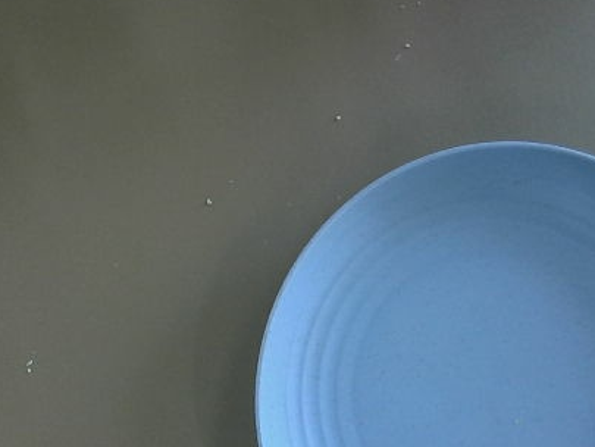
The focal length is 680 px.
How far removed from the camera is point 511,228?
1.074 feet

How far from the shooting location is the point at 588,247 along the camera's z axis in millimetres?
327

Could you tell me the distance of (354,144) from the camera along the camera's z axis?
0.33 meters

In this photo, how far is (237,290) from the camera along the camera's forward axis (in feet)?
1.05

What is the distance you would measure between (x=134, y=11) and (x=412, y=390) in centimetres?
22.3

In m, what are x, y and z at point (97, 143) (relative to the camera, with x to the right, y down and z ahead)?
(-0.094, -0.038, 0.323)

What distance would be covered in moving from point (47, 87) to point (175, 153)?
0.222ft

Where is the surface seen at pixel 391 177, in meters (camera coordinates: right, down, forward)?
(0.040, -0.020, 0.299)

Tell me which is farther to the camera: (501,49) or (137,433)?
(501,49)

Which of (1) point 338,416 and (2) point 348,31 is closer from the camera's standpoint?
(1) point 338,416

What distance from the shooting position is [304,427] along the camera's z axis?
11.88 inches

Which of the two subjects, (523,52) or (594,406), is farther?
(523,52)

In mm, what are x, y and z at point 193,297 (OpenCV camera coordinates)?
(-49, 35, 318)

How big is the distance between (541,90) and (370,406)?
0.573 ft

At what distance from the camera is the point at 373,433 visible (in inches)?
12.30

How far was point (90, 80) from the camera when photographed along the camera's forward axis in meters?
0.33

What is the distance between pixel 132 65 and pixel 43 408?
16.6 centimetres

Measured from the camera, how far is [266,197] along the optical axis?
1.072ft

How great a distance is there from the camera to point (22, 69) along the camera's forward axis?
324mm

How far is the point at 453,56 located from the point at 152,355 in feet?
0.67

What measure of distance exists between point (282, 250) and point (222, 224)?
31 mm
